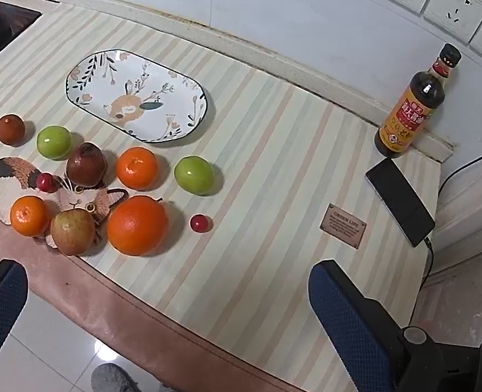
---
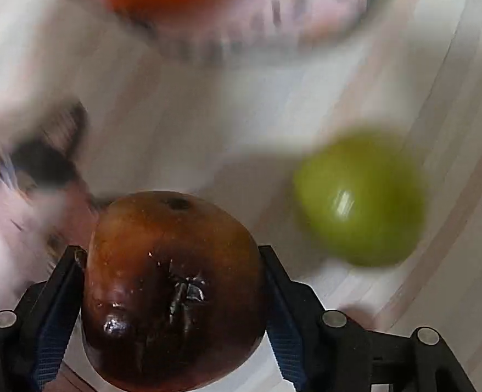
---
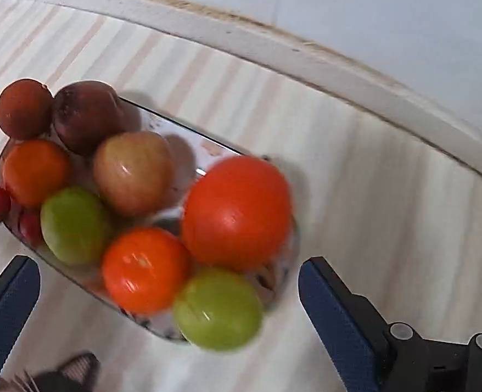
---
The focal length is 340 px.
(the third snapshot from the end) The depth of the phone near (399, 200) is 56.0 cm.
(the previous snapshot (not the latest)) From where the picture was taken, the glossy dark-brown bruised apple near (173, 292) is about 8.1 cm away.
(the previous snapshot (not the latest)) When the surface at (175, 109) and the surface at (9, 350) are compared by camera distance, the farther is the surface at (175, 109).
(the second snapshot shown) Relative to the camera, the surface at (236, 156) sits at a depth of 16.5 cm.
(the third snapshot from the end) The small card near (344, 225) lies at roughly 53.6 cm from the camera.
